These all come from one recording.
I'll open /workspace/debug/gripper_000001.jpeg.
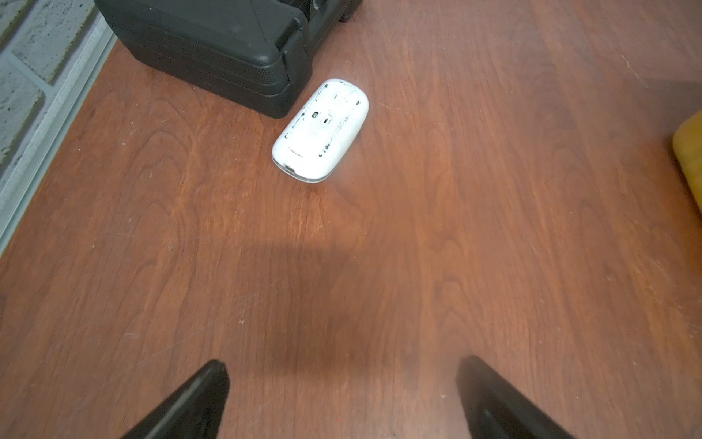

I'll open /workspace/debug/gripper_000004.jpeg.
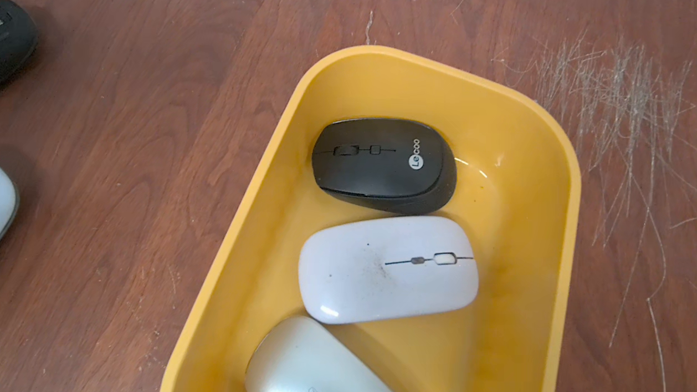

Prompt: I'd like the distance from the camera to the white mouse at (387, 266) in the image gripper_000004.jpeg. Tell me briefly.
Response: I'd estimate 22.3 centimetres.

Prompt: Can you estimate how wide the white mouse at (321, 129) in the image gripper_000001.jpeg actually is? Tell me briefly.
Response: Close to 5.6 centimetres.

